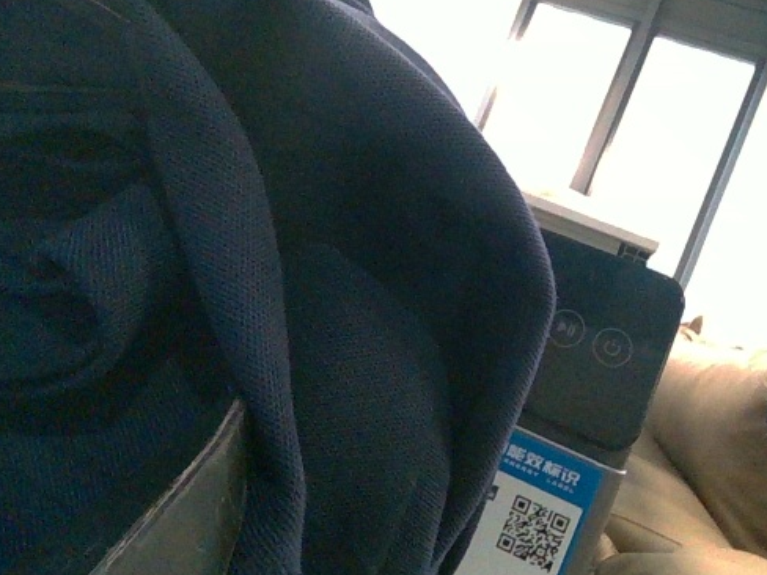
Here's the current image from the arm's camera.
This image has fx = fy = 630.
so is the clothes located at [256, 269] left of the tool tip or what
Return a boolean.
True
